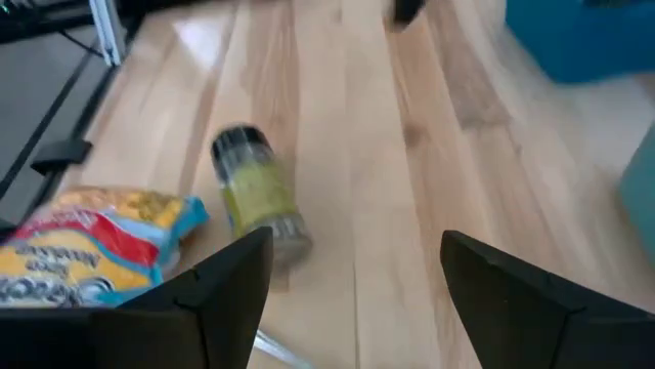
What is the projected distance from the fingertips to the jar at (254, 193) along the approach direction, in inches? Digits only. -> 3.8
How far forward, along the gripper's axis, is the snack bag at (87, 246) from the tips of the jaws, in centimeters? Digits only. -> 8.3
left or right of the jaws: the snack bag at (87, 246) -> left
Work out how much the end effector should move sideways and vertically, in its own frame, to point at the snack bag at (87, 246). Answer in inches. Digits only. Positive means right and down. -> [-6.3, 2.1]
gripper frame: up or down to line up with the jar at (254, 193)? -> down
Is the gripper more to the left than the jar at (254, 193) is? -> no
